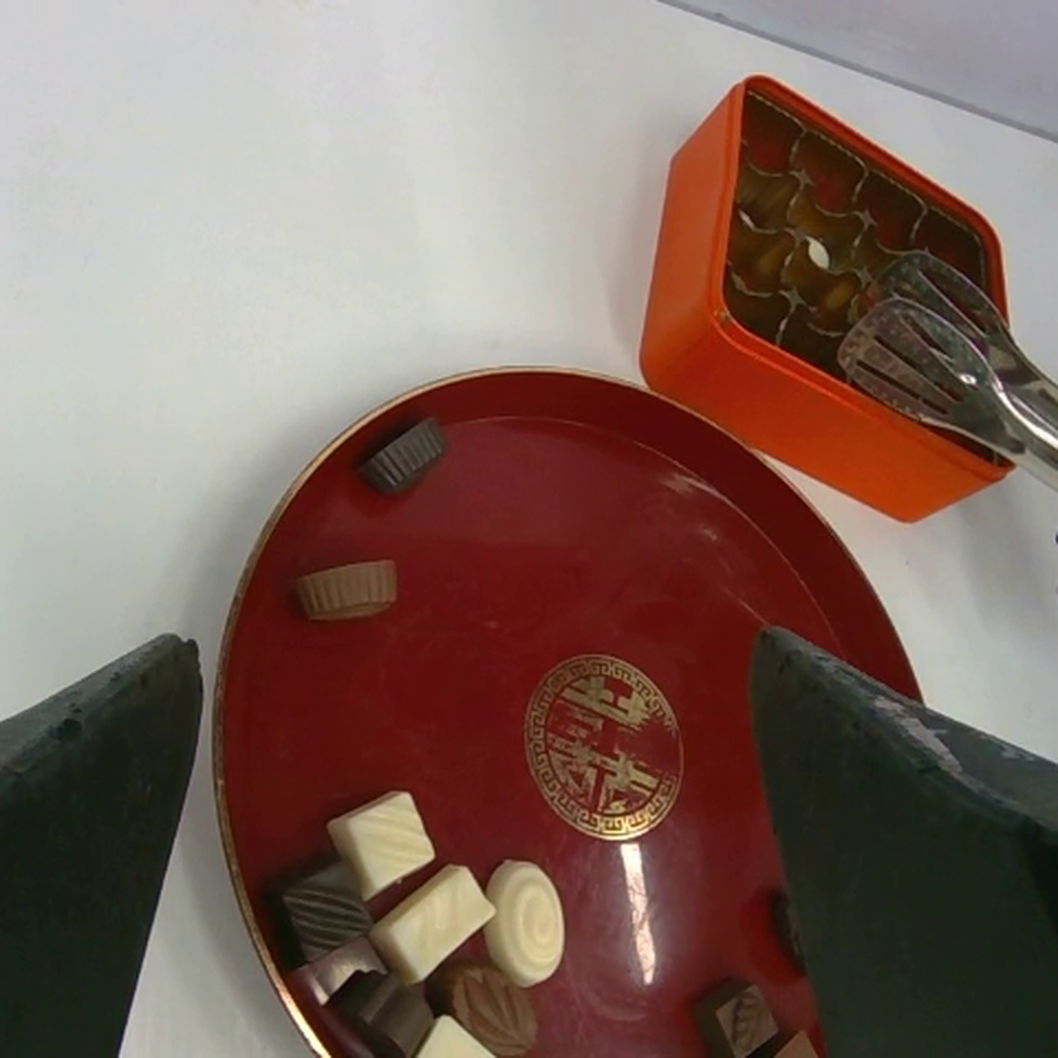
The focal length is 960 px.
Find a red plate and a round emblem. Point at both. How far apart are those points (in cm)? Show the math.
Red plate: pixel (602, 545), depth ≈ 39.8 cm
Round emblem: pixel (602, 721), depth ≈ 36.4 cm
Gap across the image ≈ 6.7 cm
Depth gap = 39.8 - 36.4 = 3.4 cm
Distance = sqrt(gap across the image^2 + depth gap^2) = sqrt(6.7^2 + 3.4^2) = 7.5 cm
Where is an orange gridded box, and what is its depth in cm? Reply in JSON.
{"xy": [783, 177], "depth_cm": 49.7}
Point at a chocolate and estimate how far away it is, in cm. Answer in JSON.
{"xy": [472, 990], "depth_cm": 29.2}
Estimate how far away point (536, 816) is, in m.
0.337
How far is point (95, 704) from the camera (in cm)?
11.1
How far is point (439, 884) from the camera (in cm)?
30.1
